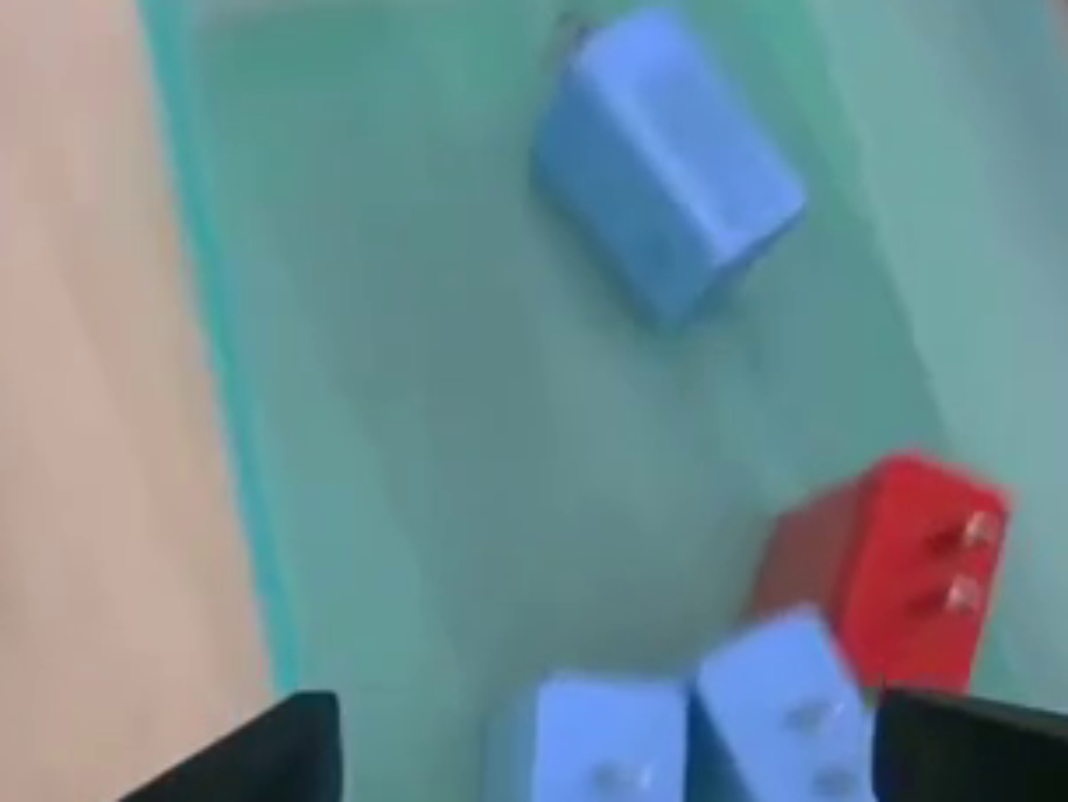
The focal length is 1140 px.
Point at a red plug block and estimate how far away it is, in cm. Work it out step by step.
Location: (884, 551)
Opposite edges: (851, 662), (920, 456)
Size in the image = √((920 - 851)² + (662 - 456)²) = 217 px
True size ≈ 4.3 cm
Depth = focal length · true size / size in the image = 1140 · 4.3 / 217 = 22.6 cm
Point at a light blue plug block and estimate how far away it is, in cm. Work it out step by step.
Location: (667, 173)
Opposite edges: (575, 56), (743, 266)
Size in the image = √((743 - 575)² + (266 - 56)²) = 269 px
True size ≈ 5.7 cm
Depth = focal length · true size / size in the image = 1140 · 5.7 / 269 = 24.2 cm
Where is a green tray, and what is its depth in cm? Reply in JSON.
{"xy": [516, 464], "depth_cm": 26.7}
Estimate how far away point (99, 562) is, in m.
0.245
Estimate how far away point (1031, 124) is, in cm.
31.1
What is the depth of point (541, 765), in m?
0.198
